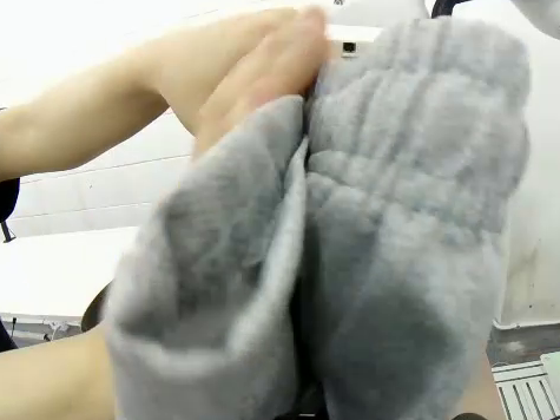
(1) is the surface at (x=113, y=38) nearer to camera compared to the surface at (x=57, y=248)
Solution: Nope
(2) Is the surface at (x=211, y=8) in excess of 3 metres from the lens?
Solution: Nope
(3) What's the depth of the surface at (x=532, y=59) in this frame? Round it.
Solution: 1.4 metres
(4) If I'm looking through this camera, how far away is the surface at (x=491, y=18)? Round it.
Solution: 1.4 metres
